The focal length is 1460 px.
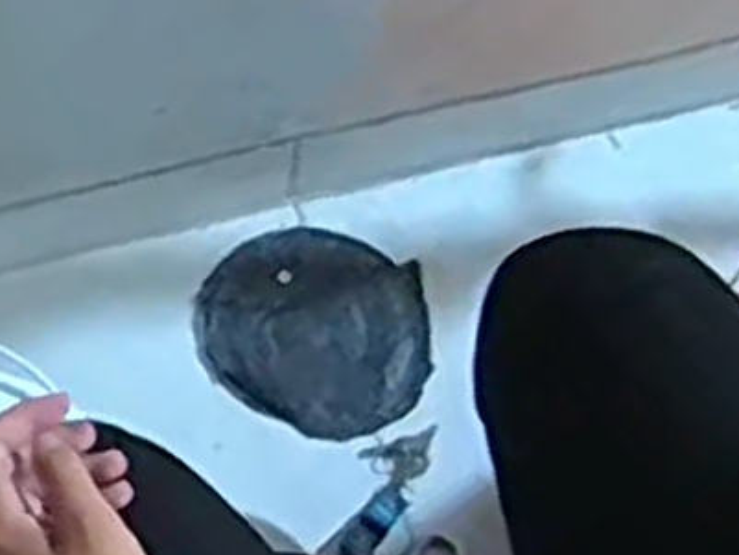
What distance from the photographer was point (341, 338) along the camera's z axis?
1110mm

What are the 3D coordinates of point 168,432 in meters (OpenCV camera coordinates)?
(-0.148, 0.115, 1.069)

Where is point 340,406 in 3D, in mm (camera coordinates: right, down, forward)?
(-23, 95, 1083)

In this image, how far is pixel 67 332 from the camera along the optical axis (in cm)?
110.0

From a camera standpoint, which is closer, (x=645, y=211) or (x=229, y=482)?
(x=229, y=482)

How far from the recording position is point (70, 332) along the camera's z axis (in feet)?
3.609

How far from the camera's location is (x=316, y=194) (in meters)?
1.147

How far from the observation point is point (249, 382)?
3.538 feet

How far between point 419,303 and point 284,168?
0.474ft

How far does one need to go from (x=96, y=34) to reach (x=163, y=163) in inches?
4.84

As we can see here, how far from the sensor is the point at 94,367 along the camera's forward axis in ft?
3.564

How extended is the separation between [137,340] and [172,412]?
63 mm

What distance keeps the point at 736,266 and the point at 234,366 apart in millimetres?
380

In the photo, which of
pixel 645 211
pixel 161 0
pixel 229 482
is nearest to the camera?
pixel 161 0

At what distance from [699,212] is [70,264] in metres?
0.478

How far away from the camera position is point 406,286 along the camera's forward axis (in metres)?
1.136

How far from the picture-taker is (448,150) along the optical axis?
3.682 feet

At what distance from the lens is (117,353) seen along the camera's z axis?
3.576 ft

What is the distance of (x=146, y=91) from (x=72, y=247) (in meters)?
0.186

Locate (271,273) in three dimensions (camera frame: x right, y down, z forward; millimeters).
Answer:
(-75, -3, 1124)

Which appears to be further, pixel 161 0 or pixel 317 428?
pixel 317 428

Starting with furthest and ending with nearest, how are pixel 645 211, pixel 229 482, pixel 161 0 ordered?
pixel 645 211 → pixel 229 482 → pixel 161 0
